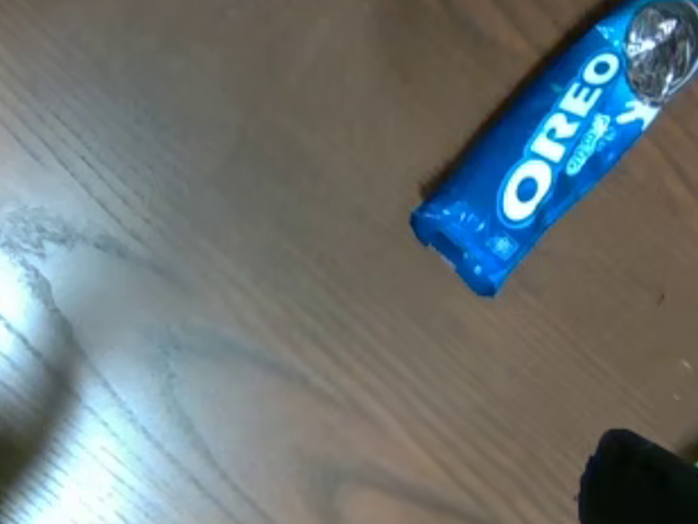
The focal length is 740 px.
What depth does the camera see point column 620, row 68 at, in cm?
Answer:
34.9 centimeters
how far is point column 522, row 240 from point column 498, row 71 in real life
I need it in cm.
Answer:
8.3 centimeters
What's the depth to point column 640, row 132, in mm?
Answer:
362 millimeters
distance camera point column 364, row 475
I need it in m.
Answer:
0.407 meters
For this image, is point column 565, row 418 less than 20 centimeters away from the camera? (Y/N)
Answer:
N
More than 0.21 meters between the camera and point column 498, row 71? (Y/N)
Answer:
Y
